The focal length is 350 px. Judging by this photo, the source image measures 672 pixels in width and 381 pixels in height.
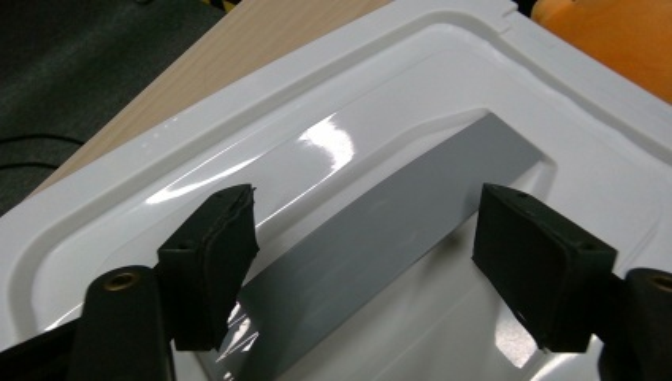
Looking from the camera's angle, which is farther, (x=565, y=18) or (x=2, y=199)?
(x=2, y=199)

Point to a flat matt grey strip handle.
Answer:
(381, 245)

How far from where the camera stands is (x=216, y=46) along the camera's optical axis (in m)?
0.343

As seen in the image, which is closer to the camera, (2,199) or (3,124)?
(2,199)

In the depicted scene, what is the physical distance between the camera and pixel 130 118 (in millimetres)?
300

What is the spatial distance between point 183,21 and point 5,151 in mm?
742

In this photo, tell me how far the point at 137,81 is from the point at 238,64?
108.2 cm

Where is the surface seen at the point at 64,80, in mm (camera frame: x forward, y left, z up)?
(1201, 958, 389)

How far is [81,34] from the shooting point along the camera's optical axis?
4.312 feet

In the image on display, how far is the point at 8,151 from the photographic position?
1.061 meters

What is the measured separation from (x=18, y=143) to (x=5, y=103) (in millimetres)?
201

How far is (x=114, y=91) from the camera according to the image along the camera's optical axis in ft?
3.850

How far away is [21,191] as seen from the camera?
0.994m

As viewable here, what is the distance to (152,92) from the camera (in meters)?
0.313

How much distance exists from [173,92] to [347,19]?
0.190 meters

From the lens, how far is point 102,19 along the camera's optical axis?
1.353 meters

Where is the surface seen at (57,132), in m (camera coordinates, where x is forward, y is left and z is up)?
(1.093, 0.892, 0.187)
